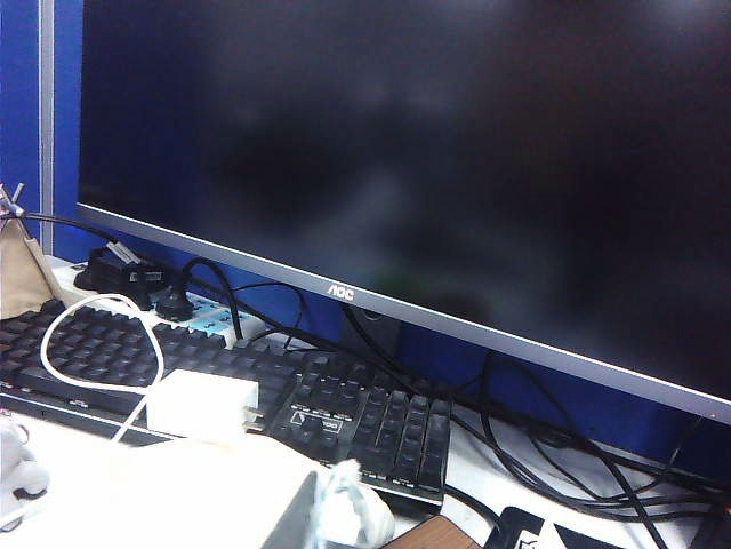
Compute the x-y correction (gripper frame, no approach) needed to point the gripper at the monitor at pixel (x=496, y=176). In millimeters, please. 92 mm to the right / 55 mm down
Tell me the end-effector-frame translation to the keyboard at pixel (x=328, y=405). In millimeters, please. 34 mm to the left / 252 mm down / 261 mm forward
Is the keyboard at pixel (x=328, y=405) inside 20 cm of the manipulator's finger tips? no
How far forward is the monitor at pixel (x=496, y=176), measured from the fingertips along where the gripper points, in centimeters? 29.5 cm
